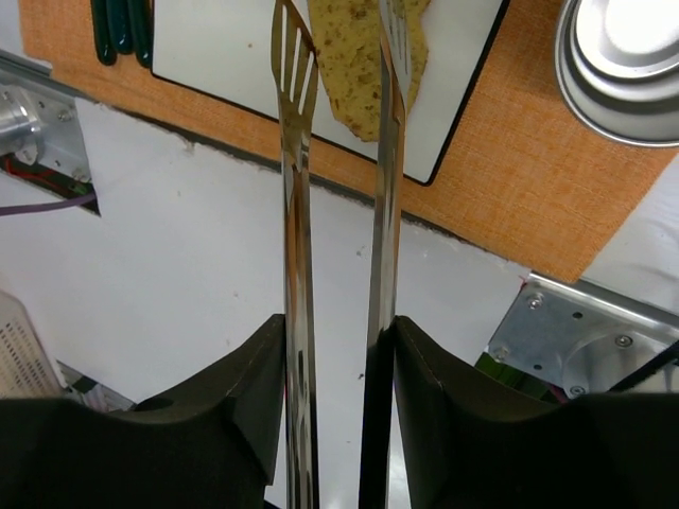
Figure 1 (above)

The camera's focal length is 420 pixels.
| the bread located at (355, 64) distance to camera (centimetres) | 22.3 |
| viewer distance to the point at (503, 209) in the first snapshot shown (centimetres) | 26.0 |
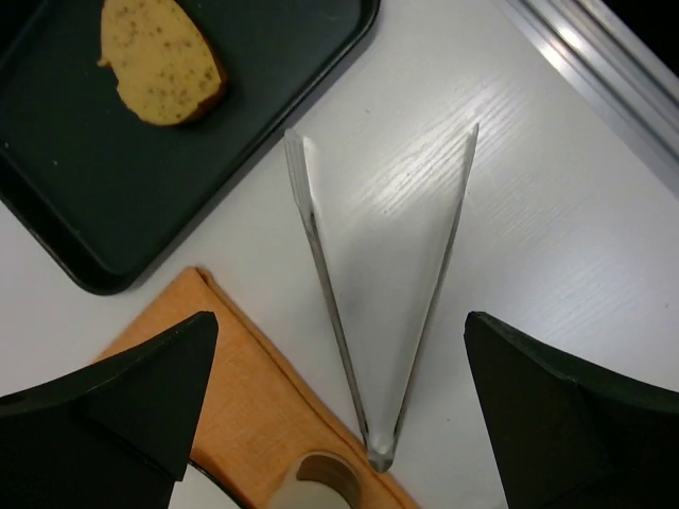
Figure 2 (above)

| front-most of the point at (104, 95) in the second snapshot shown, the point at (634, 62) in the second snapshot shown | point at (634, 62) in the second snapshot shown |
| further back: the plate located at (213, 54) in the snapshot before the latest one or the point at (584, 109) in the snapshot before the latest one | plate located at (213, 54) in the snapshot before the latest one |
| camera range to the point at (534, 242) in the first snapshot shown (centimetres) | 26.2 |
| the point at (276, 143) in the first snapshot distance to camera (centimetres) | 30.2 |
